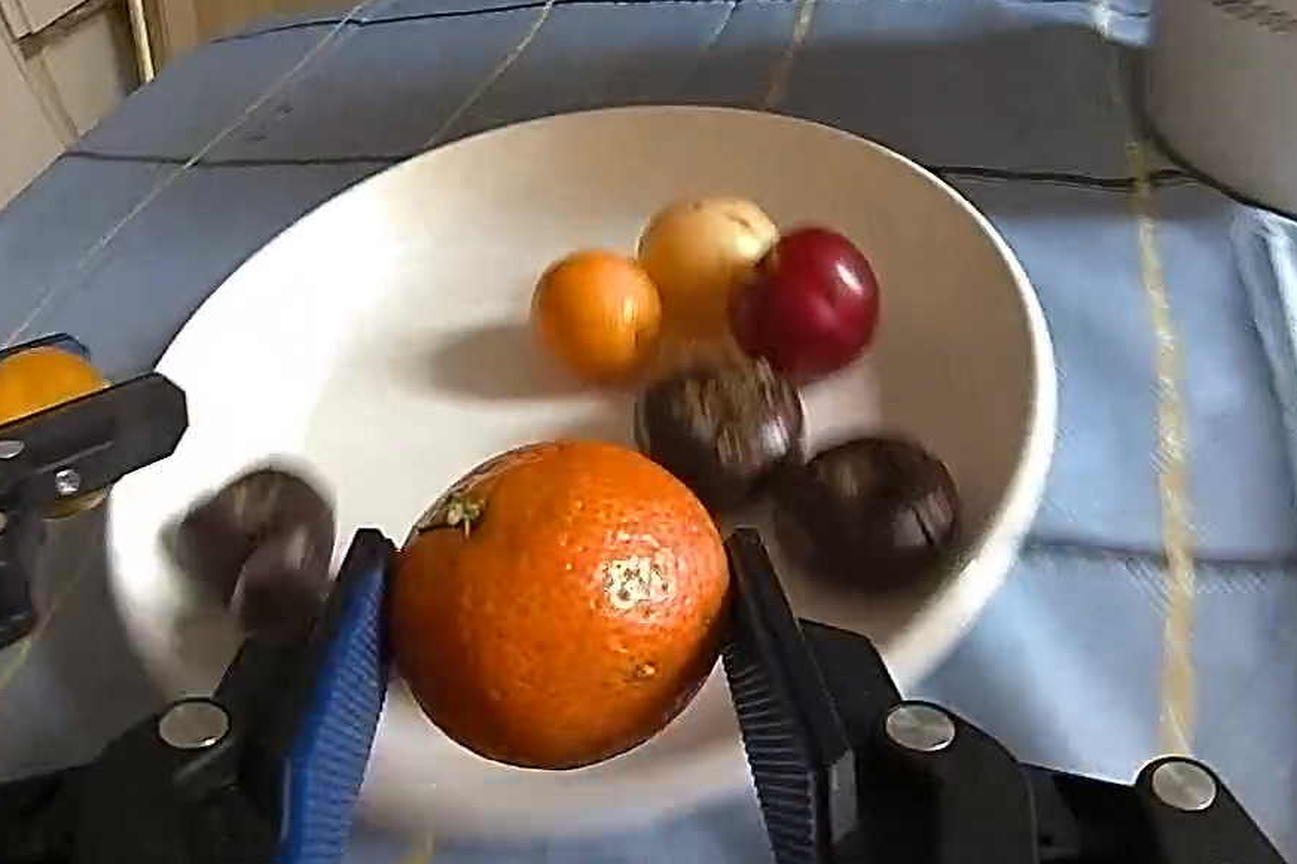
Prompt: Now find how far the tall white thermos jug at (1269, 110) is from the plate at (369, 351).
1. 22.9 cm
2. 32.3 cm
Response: 2.

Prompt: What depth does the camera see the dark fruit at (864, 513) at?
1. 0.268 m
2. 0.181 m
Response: 2.

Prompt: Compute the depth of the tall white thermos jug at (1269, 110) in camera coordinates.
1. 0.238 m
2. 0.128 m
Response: 1.

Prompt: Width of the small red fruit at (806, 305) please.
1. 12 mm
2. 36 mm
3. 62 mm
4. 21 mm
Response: 2.

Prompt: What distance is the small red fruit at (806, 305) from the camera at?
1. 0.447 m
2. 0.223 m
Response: 2.

